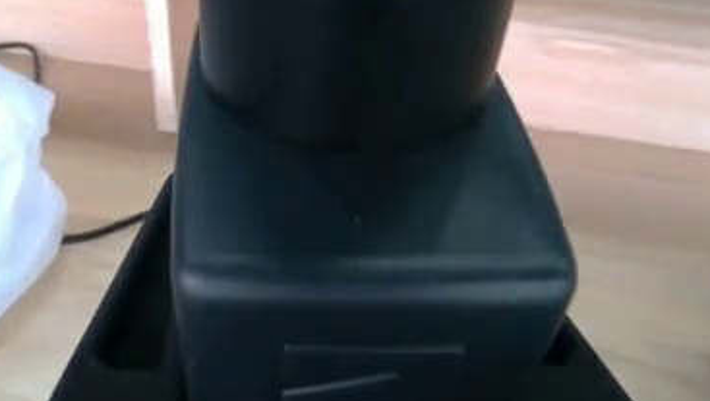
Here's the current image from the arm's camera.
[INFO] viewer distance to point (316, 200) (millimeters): 63
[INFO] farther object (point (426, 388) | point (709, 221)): point (709, 221)
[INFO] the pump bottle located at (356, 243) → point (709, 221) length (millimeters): 439
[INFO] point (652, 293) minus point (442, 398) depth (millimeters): 312
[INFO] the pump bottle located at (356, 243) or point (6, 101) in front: pump bottle located at (356, 243)
